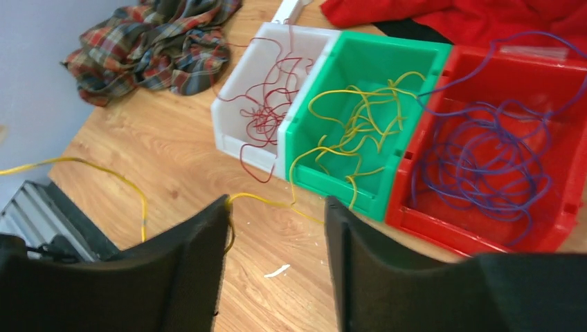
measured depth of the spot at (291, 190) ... 37.9 centimeters
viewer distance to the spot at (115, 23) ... 55.4 centimeters
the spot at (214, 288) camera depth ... 10.9 centimeters
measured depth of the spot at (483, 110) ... 31.5 centimeters
